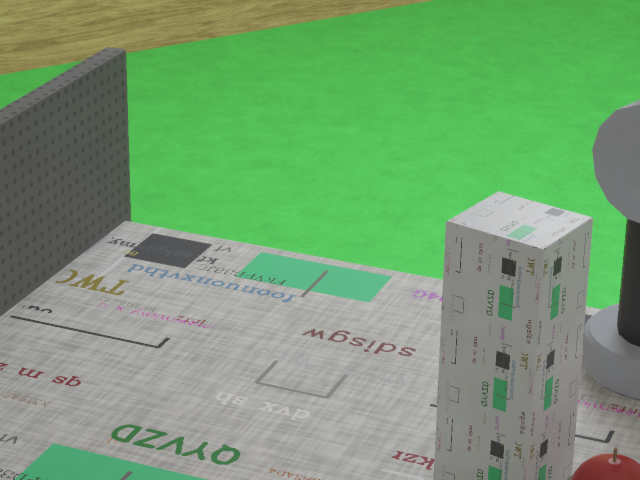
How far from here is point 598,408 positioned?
4.700 feet

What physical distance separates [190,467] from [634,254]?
0.391 m

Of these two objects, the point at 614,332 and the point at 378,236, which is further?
the point at 378,236

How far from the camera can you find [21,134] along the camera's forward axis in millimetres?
1546

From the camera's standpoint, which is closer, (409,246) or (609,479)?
(609,479)

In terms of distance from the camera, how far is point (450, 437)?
4.282 feet

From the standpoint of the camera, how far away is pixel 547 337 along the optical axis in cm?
124.3

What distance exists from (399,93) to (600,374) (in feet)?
9.280

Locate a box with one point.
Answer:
(511, 340)

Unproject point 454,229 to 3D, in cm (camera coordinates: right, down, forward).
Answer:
(9.3, -0.7, 124.2)

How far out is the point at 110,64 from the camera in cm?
167.5

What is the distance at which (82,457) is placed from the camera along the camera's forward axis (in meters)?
1.352

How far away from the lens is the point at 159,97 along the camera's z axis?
4200 mm

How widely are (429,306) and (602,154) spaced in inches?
10.25

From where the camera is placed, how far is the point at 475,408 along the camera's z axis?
1282 mm

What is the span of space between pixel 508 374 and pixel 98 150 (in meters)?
0.572

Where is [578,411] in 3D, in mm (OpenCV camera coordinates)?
(204, 136, 1428)

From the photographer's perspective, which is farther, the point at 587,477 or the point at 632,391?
the point at 632,391
